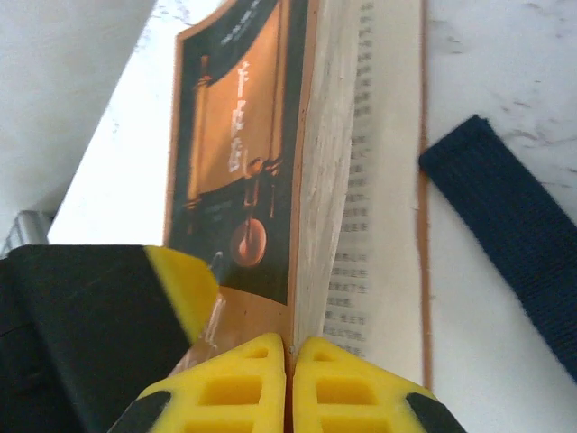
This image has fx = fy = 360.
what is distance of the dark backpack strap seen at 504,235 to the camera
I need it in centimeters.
Roughly 11.0 centimeters
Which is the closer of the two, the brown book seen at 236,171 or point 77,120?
The brown book seen at 236,171
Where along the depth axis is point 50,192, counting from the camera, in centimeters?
Roughly 38.5 centimeters
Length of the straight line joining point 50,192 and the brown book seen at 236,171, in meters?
Roughly 0.329 meters
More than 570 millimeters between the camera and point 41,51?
No
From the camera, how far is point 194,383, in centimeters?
Roughly 6.7 centimeters
